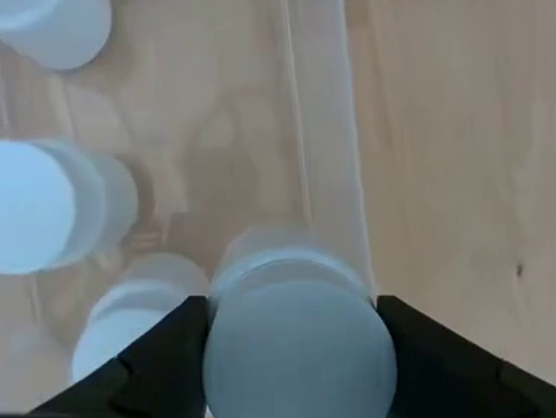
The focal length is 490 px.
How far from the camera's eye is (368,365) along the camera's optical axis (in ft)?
0.30

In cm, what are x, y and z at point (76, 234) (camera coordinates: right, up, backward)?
(-5.9, -0.7, -13.6)

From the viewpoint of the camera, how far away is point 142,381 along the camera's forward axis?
2.55 inches

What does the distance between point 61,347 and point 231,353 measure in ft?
0.49

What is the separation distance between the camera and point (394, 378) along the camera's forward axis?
88 millimetres

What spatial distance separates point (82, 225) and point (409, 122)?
147mm

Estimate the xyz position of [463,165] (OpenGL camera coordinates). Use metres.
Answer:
(0.081, 0.019, -0.226)

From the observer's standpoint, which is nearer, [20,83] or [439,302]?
[20,83]

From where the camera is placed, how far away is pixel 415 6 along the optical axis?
22.0 centimetres

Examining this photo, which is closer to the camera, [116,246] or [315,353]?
[315,353]

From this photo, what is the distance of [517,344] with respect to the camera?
9.16 inches

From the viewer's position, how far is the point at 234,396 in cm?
8.9

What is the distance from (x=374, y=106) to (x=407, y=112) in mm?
15

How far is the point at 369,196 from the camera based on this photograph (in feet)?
0.72

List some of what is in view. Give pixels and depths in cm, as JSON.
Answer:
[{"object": "white pill bottle", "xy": [299, 353], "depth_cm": 9.2}, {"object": "basket", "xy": [324, 139], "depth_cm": 21.7}]

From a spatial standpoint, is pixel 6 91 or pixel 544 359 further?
pixel 544 359

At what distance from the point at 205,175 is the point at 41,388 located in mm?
121

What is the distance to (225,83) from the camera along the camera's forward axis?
21.1cm
